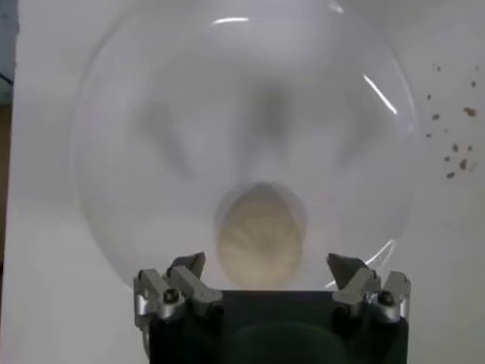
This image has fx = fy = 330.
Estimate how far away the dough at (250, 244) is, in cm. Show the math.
Actual size ≈ 8.0 cm
Edges: (218, 244), (301, 244)
Apparent size = 301 - 218 = 83 px
Distance = focal length · actual size / apparent size = 330 · 8.0 / 83 = 31.8 cm
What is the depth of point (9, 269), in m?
0.289
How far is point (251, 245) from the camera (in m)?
0.313
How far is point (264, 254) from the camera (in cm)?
31.4
